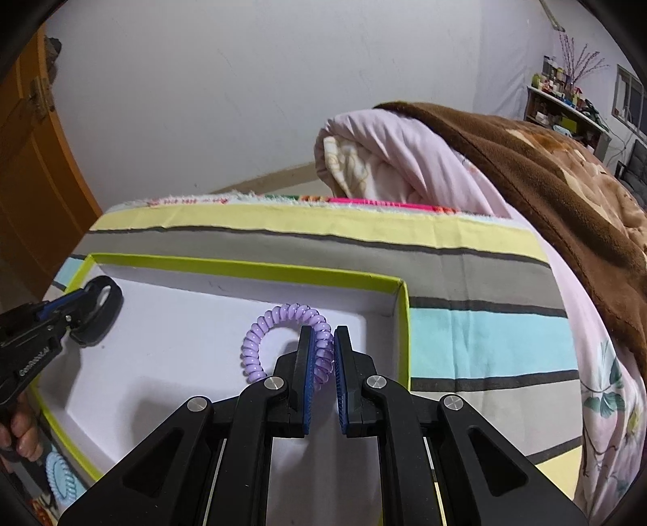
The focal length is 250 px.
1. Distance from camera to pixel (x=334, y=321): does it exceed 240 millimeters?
No.
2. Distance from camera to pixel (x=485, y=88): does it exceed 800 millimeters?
Yes.
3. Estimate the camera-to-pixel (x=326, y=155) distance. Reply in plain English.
From the viewpoint of this photo, pixel (x=326, y=155) is 454 millimeters away.
